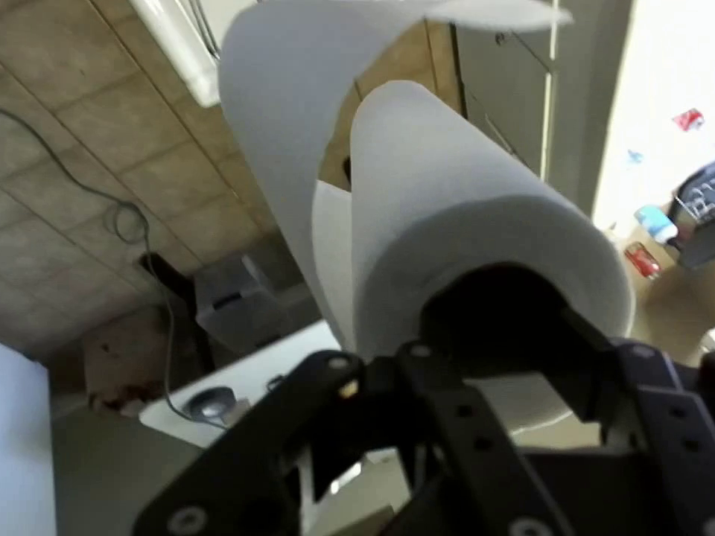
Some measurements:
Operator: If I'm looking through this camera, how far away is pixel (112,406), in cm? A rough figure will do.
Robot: Relative to the camera, pixel (112,406) sits at a depth of 240 cm.
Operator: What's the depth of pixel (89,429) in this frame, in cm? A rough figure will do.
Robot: The distance from the camera to pixel (89,429) is 276 cm.
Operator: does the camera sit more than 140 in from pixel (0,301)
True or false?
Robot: False
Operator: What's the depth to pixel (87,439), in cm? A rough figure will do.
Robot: Pixel (87,439) appears at a camera distance of 273 cm.
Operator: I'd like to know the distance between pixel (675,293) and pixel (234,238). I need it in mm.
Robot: Going straight from pixel (675,293) to pixel (234,238) covers 1989 mm.
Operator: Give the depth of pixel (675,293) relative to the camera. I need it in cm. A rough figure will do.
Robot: Pixel (675,293) has a depth from the camera of 238 cm.
